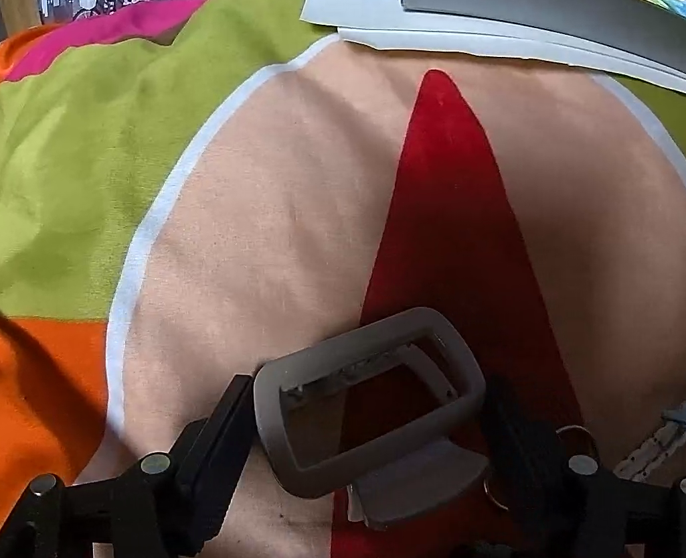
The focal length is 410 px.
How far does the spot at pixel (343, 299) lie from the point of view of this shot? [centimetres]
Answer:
Approx. 13.2 centimeters.
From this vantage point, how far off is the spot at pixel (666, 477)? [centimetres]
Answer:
Approx. 11.4 centimeters.
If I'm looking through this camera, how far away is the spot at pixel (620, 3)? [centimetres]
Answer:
Approx. 13.1 centimeters.
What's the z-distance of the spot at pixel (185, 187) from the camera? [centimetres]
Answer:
Approx. 13.3 centimeters.
